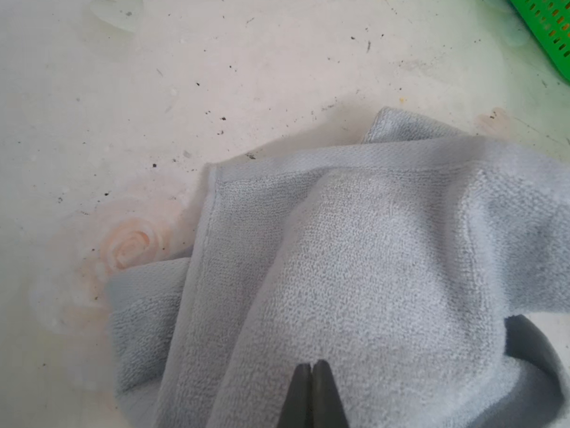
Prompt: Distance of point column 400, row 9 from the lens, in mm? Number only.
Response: 264

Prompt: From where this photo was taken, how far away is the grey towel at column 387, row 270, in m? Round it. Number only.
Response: 0.13

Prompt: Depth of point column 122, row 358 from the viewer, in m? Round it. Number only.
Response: 0.15

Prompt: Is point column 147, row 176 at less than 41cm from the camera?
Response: Yes.

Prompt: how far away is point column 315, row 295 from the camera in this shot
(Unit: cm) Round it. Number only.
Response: 12

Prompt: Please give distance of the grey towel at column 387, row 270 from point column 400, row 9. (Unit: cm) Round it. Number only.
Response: 24

